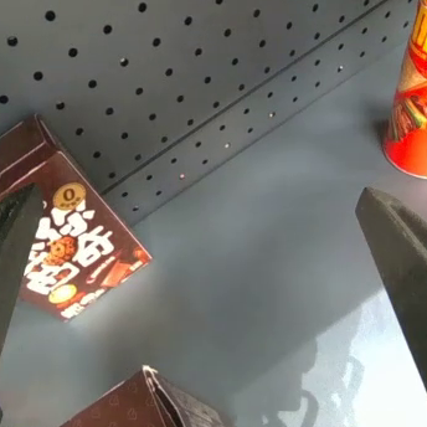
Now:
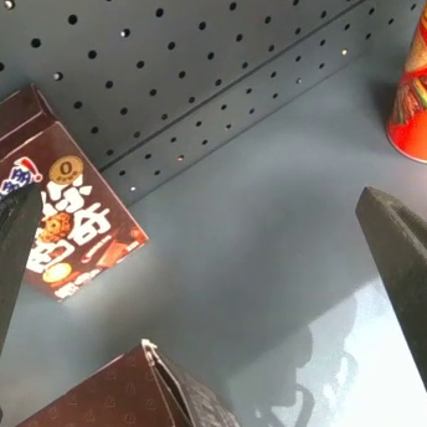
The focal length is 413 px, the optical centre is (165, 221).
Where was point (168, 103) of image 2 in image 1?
[167, 126]
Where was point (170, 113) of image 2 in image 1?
[170, 135]
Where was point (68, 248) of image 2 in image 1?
[73, 270]
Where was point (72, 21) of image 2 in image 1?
[72, 54]
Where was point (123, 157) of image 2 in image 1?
[125, 179]
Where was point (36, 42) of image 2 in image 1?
[38, 75]
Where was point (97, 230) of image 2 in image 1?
[101, 251]
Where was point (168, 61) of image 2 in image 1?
[166, 87]
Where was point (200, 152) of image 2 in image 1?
[201, 171]
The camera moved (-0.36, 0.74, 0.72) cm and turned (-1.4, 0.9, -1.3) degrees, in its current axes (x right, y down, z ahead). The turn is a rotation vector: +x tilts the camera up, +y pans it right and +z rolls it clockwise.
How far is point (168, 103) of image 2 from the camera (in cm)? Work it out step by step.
In image 1: (167, 126)
Lens distortion: small
Without the rotation = (167, 126) rotated by (1.4, -0.9, 1.3) degrees = (163, 115)
Shift in y = 115 - 103 = 12 px
Pixels from centre = 115 - 221 = -106 px
Depth = (focal length * move down - pixels from centre * move ahead) / shift = (413 * 0.74 - (-106) * 0.72) / 12 = (305.62 - (-76.32)) / 12 = 381.94 / 12 = 31.8 cm
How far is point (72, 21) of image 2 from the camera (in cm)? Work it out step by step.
In image 1: (72, 54)
Lens distortion: small
Without the rotation = (72, 54) rotated by (1.4, -0.9, 1.3) degrees = (68, 39)
Shift in y = 39 - 21 = 18 px
Pixels from centre = 39 - 221 = -182 px
Depth = (focal length * move down - pixels from centre * move ahead) / shift = (413 * 0.74 - (-182) * 0.72) / 18 = (305.62 - (-131.04)) / 18 = 436.66 / 18 = 24.3 cm
